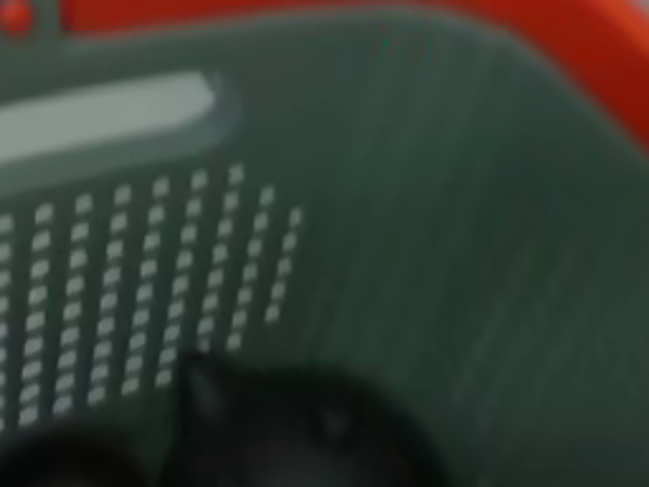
How far are the surface at (x=287, y=277) and the surface at (x=442, y=265) from each other?
=> about 1.7 inches
Report the depth value at the surface at (x=442, y=265).
=> about 16.5 inches
does the camera sit more than 9 inches from the surface at (x=287, y=277)
=> yes
How far away does the surface at (x=591, y=265) sit from the point where this was shot?
=> about 14.7 inches
